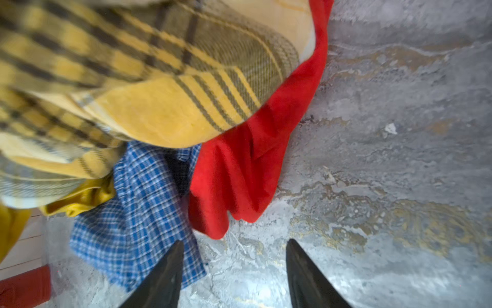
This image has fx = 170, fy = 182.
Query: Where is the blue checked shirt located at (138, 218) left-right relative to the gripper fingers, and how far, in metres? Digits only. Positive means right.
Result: -0.071
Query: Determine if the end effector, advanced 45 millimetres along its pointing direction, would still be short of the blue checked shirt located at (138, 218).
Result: No.
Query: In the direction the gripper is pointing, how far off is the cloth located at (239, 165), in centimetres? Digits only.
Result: 4.8
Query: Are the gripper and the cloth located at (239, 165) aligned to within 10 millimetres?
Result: No.
